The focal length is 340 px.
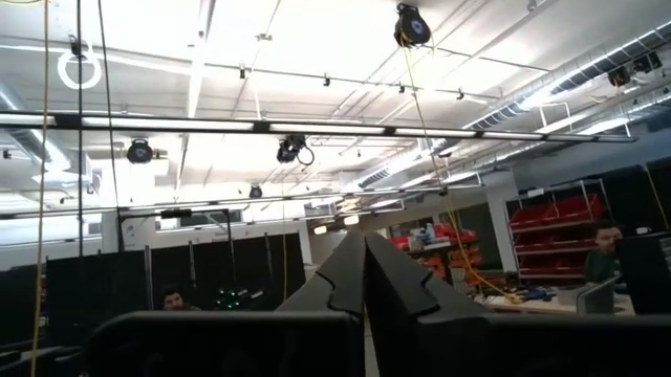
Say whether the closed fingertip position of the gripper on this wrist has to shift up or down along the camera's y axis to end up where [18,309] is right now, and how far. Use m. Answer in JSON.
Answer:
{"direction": "down", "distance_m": 0.729}

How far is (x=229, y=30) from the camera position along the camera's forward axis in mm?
2862

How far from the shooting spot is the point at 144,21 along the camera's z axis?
2498 millimetres

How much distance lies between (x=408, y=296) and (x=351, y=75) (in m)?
4.055

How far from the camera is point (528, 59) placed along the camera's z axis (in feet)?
12.989

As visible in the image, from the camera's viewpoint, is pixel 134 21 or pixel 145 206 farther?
pixel 145 206

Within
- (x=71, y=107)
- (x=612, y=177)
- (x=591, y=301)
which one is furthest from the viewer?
(x=612, y=177)

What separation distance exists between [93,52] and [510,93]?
4.853 m

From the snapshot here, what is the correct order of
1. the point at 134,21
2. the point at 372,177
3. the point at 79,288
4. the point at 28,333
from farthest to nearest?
the point at 372,177 > the point at 79,288 > the point at 134,21 > the point at 28,333

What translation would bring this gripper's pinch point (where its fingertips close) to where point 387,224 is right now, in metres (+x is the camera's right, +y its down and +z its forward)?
(0.844, 0.547, 5.736)

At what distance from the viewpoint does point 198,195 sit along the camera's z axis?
579.2 cm

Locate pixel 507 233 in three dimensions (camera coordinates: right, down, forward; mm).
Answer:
(2763, 671, 5481)

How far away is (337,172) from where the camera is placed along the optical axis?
5.986 m

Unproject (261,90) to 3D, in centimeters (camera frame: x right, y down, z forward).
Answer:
(-87.8, -116.8, 390.9)

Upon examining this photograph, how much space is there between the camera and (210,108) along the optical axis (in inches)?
162.49

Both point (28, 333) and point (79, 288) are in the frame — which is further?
point (79, 288)

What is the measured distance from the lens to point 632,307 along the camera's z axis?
183.7 cm

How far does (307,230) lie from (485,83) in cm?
353.3

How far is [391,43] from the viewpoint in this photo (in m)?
3.399

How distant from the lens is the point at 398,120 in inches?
204.94

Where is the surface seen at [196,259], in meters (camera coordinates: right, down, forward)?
(-1.913, 0.916, 4.585)

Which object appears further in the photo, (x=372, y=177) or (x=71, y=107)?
(x=372, y=177)

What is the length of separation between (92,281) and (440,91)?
4728mm

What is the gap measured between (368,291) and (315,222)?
5.835 meters

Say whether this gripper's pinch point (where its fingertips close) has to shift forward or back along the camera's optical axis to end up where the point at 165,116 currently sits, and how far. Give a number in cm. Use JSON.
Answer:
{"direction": "forward", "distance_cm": 230.7}

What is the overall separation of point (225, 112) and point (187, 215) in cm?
184.2

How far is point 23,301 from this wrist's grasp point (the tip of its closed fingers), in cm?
297.1
